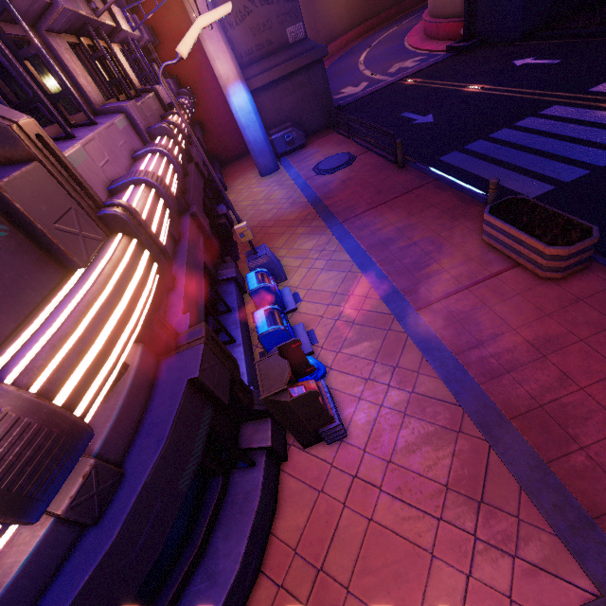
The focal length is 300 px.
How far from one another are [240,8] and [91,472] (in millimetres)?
20742

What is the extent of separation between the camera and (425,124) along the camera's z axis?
14.9 m

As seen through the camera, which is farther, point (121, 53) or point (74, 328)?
point (121, 53)

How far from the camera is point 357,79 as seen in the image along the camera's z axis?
27.3m

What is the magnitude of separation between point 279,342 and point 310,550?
3629 mm

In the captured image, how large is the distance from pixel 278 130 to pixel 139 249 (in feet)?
56.7

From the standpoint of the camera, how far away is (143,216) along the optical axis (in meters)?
3.48

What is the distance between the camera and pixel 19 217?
219 cm

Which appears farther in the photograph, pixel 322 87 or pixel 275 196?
pixel 322 87

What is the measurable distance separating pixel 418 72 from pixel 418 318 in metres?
23.5

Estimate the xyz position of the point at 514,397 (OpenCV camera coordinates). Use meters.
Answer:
(3.55, 1.58, 5.09)

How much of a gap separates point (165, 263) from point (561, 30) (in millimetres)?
26176

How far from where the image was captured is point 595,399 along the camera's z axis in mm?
4699

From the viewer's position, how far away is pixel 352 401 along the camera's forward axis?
598 centimetres

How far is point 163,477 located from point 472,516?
4.13m

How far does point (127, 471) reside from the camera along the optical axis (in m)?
3.05

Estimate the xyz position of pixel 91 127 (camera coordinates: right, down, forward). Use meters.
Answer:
(-3.40, -2.82, 4.87)

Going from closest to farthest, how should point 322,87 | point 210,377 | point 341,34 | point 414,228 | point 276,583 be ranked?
1. point 210,377
2. point 276,583
3. point 414,228
4. point 322,87
5. point 341,34

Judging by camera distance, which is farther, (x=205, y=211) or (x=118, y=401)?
(x=205, y=211)

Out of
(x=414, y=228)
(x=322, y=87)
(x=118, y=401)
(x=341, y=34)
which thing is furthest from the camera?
(x=341, y=34)

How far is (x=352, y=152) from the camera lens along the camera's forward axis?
15.0m

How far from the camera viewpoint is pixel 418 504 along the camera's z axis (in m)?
4.52

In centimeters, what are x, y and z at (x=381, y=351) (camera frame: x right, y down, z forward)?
(169, 105, 655)
